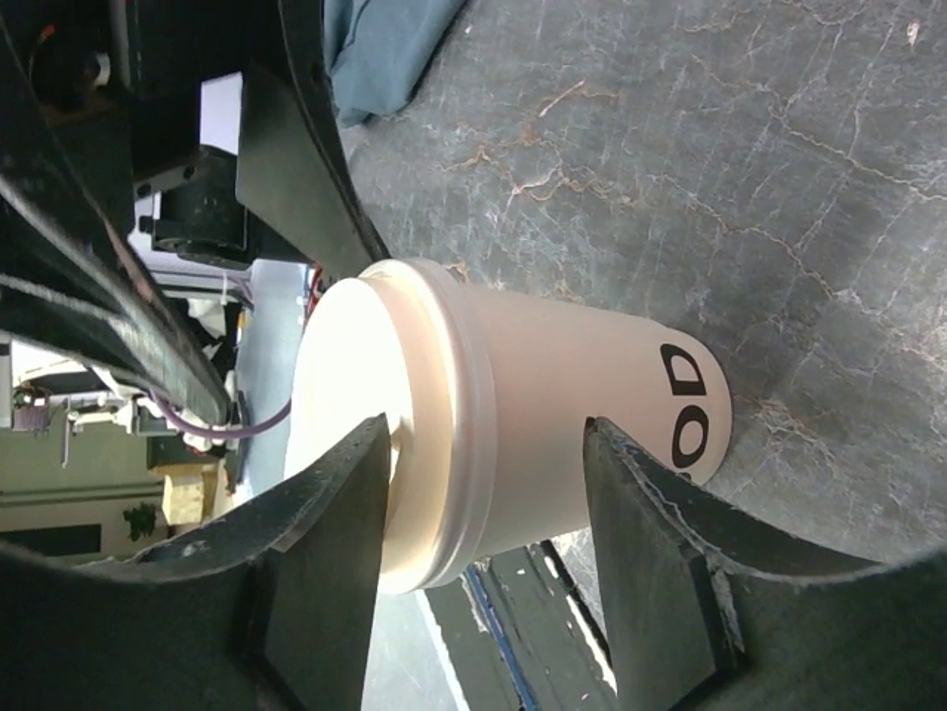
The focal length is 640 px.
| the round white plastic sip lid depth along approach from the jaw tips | 10 millimetres |
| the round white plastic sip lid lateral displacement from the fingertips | left: 22 millimetres |
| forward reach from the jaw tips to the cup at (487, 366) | 7 millimetres |
